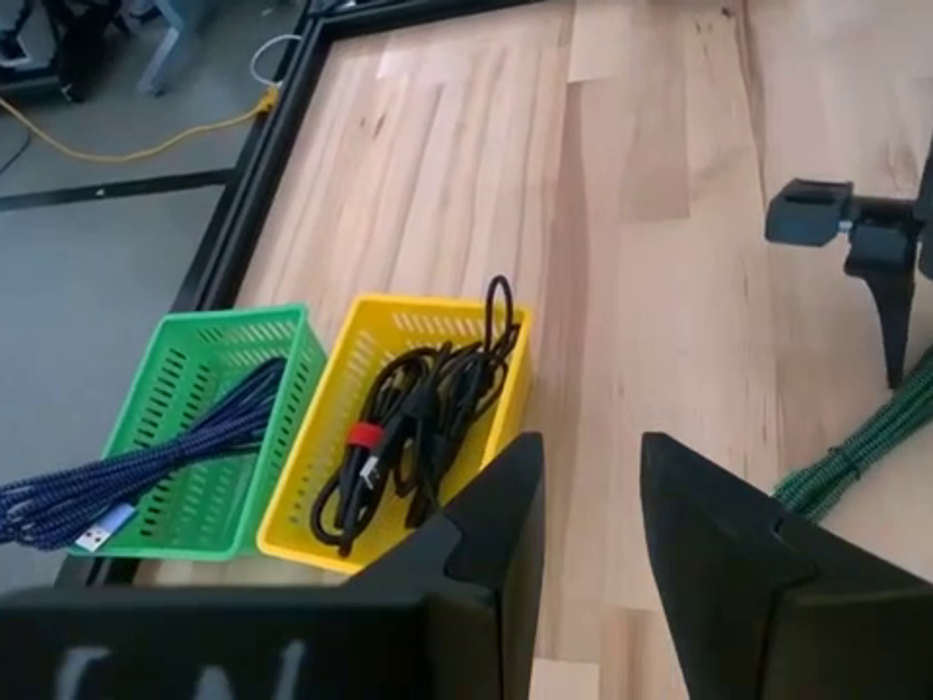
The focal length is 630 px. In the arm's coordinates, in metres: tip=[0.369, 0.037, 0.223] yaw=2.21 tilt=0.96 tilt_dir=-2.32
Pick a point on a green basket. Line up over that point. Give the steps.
Green basket: at (199, 514)
Spot straight below the gripper: (686, 661)
Error right in the image ≈ -0.286 m
Error up in the image ≈ 0.091 m
Image right, in the arm's axes = (cos(yaw), sin(yaw)) = (cos(2.21), sin(2.21)) = (-0.597, 0.803)
Image up, in the arm's axes = (-sin(yaw), cos(yaw)) = (-0.803, -0.597)
Move = error right * image right + error up * image up = -0.286 * (-0.597, 0.803) + 0.091 * (-0.803, -0.597) = (0.098, -0.284) m
Target = tip + move = (0.369, 0.037) + (0.098, -0.284) = (0.467, -0.247) m
Distance to move = sqrt(0.098^2 + (-0.284)^2) = 0.300 m
Lined up to begin with (within 0.02 m)? 0.300 >= 0.02, so no
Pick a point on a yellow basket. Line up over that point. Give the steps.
Yellow basket: at (393, 323)
Spot straight below the gripper: (686, 661)
Error right in the image ≈ -0.147 m
Error up in the image ≈ 0.183 m
Image right, in the arm's axes = (cos(yaw), sin(yaw)) = (cos(2.21), sin(2.21)) = (-0.597, 0.803)
Image up, in the arm's axes = (-sin(yaw), cos(yaw)) = (-0.803, -0.597)
Move = error right * image right + error up * image up = -0.147 * (-0.597, 0.803) + 0.183 * (-0.803, -0.597) = (-0.059, -0.227) m
Target = tip + move = (0.369, 0.037) + (-0.059, -0.227) = (0.310, -0.190) m
Distance to move = sqrt((-0.059)^2 + (-0.227)^2) = 0.235 m
Lined up to begin with (within 0.02 m)? 0.235 >= 0.02, so no
